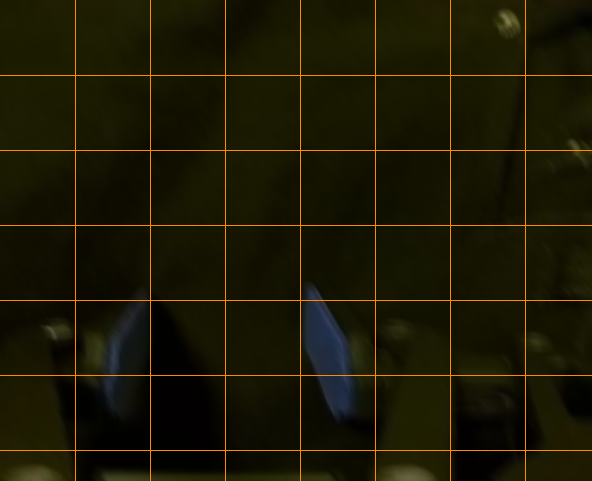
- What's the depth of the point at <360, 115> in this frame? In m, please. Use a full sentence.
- The distance between the lens and the point at <360, 115> is 0.152 m.
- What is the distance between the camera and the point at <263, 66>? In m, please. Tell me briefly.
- The point at <263, 66> is at a depth of 0.156 m.
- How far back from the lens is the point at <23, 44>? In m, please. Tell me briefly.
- The point at <23, 44> sits 0.155 m from the camera.
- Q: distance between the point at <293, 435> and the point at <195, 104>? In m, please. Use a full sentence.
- The 3D distance between the point at <293, 435> and the point at <195, 104> comes to 0.085 m.
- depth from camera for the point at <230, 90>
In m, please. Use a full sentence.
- The image puts the point at <230, 90> at a depth of 0.155 m.
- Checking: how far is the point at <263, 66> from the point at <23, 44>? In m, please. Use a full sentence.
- Measured point to point, the point at <263, 66> and the point at <23, 44> are 0.067 m apart.
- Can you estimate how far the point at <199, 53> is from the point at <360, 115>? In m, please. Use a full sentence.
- As the crow flies, the point at <360, 115> to the point at <199, 53> is 0.045 m.
